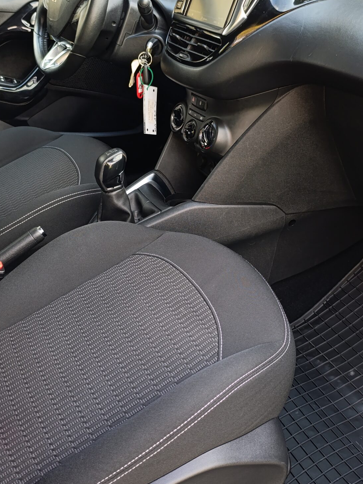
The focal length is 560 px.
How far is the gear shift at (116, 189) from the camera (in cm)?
112.3
